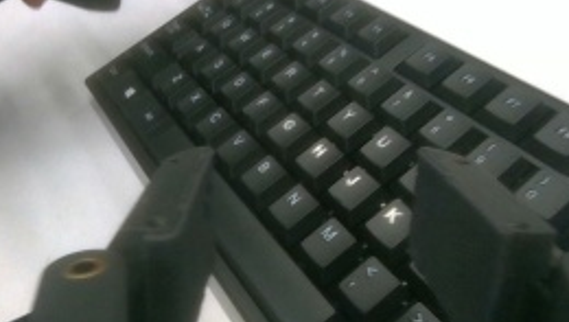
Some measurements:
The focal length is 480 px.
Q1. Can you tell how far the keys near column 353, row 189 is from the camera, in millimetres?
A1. 161 millimetres

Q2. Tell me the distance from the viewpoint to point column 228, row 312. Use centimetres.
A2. 16.9 centimetres

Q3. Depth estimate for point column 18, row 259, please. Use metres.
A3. 0.207 metres

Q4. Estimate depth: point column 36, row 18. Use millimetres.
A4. 334 millimetres

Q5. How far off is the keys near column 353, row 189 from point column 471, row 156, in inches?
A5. 1.6 inches

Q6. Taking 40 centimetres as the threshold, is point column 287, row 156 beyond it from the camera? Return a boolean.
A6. false

